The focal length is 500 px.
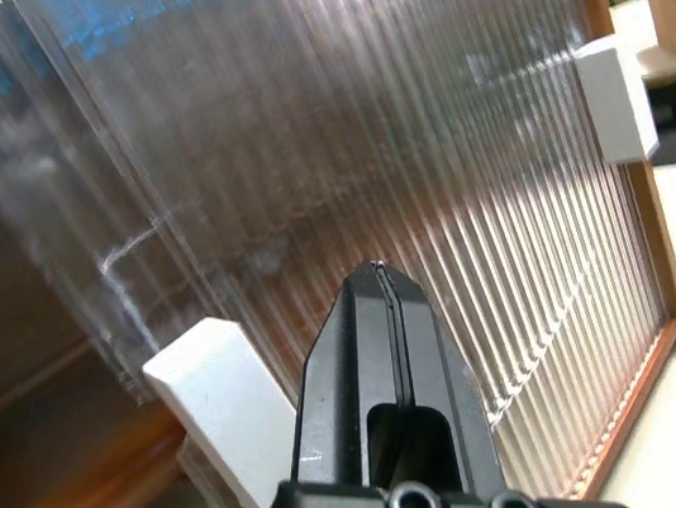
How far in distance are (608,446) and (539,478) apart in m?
0.069

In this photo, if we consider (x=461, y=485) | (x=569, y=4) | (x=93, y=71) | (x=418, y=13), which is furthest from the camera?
(x=569, y=4)

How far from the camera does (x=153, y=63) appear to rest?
11.1 centimetres

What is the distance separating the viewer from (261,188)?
0.419 feet

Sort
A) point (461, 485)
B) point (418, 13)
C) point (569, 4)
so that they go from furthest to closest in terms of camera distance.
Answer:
point (569, 4)
point (418, 13)
point (461, 485)

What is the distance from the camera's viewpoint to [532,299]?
0.671 feet

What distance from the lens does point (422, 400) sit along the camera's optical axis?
0.233 ft

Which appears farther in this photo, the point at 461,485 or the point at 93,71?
the point at 93,71

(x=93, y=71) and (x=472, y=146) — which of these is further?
(x=472, y=146)

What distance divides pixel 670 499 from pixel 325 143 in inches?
9.21

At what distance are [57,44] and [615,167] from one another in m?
0.241

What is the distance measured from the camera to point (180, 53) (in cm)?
11.5

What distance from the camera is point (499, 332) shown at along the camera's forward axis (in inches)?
7.39

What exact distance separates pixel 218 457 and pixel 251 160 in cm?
7.0

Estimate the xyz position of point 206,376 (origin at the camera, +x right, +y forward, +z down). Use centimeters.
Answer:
(-2.3, 9.0, 2.2)

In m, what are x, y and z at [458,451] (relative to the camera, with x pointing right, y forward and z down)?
(0.016, 0.067, 0.026)

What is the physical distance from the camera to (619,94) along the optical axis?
233mm

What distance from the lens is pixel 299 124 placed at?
0.444ft

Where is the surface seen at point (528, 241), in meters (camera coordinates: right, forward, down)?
(0.075, 0.197, -0.005)

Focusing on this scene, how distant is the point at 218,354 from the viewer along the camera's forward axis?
0.092 metres

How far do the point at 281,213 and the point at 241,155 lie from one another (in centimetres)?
1.8

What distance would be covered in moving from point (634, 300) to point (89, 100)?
26.6 centimetres
